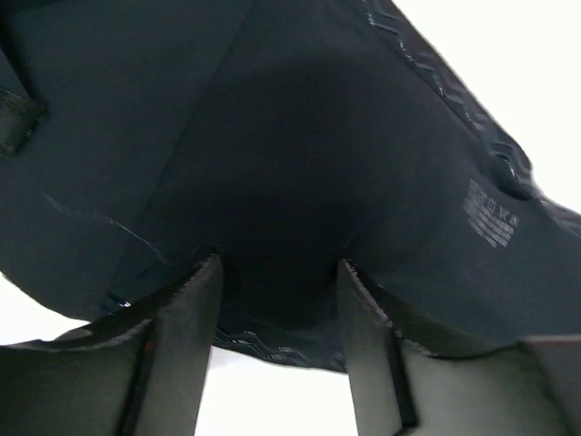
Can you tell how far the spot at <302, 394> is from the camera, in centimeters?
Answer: 18.9 centimeters
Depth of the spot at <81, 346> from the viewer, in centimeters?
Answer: 6.2 centimeters
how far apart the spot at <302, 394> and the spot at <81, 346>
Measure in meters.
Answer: 0.150 meters
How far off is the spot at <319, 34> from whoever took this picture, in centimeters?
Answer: 13.7 centimeters
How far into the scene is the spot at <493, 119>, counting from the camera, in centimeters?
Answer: 17.7 centimeters
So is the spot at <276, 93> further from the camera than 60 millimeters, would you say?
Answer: yes
